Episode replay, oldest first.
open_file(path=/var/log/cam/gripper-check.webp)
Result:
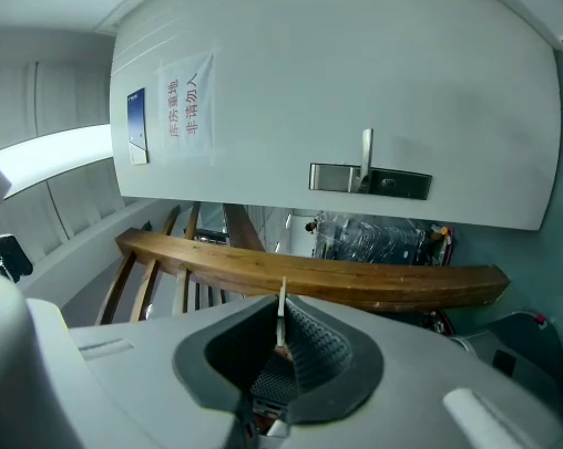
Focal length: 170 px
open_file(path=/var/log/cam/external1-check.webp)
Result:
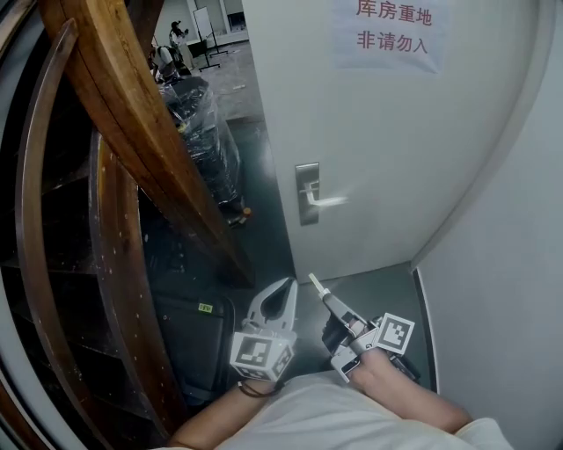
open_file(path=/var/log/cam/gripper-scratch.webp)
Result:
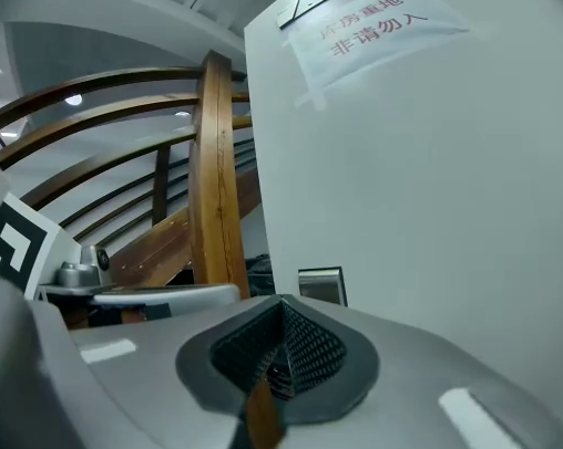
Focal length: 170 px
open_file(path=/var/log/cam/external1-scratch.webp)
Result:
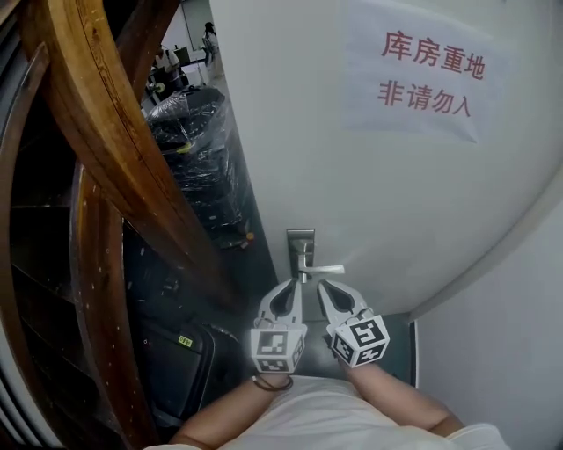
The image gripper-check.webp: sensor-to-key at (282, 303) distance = 102 mm
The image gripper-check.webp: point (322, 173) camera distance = 417 mm
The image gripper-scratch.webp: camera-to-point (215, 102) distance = 658 mm
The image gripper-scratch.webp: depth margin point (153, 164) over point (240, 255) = 1301 mm
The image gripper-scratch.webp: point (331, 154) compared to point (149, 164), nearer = Point (331, 154)
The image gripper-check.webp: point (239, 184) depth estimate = 489 mm
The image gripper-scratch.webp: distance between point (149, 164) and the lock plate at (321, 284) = 2618 mm
